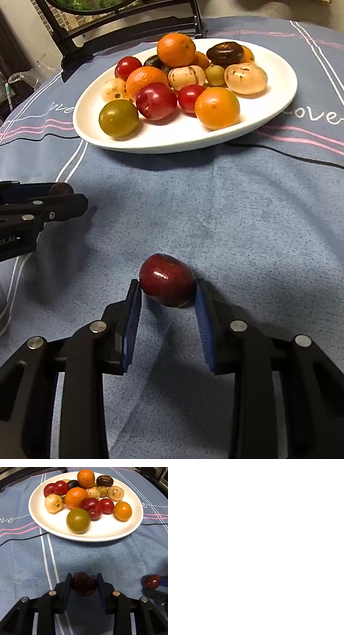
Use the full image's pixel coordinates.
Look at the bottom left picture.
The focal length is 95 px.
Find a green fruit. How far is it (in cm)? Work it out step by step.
Position in the image: (78, 520)
Endpoints: (66, 516), (89, 525)
Span in the image = √((89 - 66)² + (525 - 516)²) = 25 px
Physical span ≈ 3.7 cm
Distance from the camera = focal length × physical span / span in the image = 95 × 3.7 / 25 = 14.1 cm
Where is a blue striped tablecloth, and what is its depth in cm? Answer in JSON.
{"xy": [6, 561], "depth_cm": 13.4}
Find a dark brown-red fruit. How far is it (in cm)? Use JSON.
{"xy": [84, 584], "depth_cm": 10.3}
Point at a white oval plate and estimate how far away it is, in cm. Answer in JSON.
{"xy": [103, 533], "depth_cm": 16.0}
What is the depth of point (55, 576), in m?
0.14
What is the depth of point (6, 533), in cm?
15.2
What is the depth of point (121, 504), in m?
0.15
